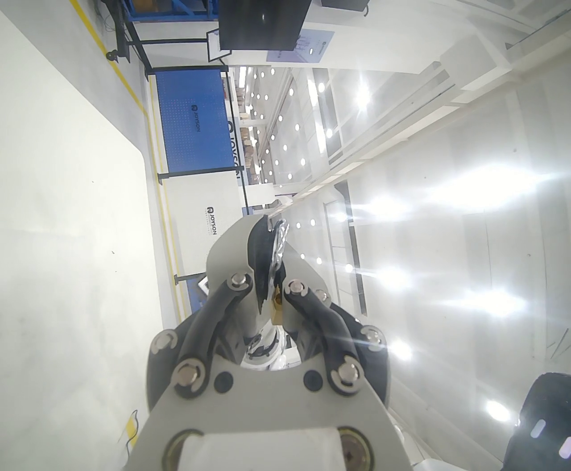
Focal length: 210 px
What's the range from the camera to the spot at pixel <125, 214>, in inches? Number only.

18.9

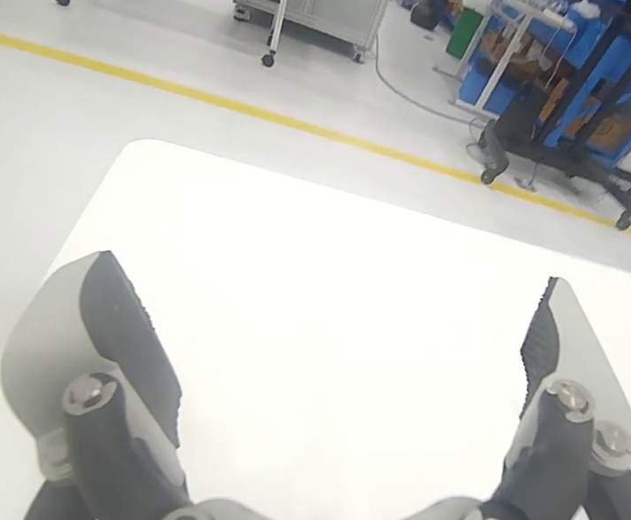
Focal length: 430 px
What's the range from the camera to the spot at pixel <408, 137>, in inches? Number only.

92.3

